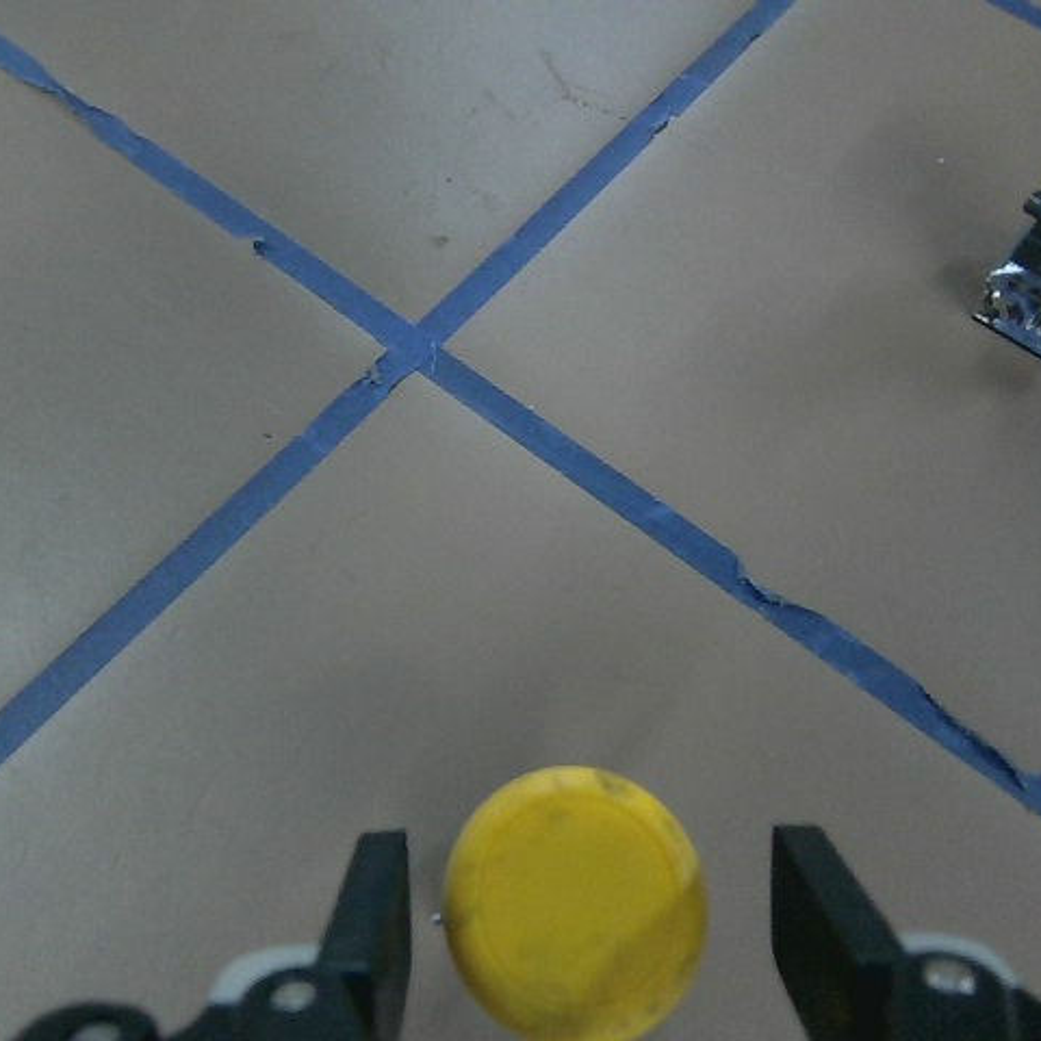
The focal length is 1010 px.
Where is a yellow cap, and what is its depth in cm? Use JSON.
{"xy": [575, 911], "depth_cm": 14.4}
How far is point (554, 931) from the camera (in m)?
0.143
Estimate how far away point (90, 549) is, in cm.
25.2
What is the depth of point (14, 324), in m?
0.281
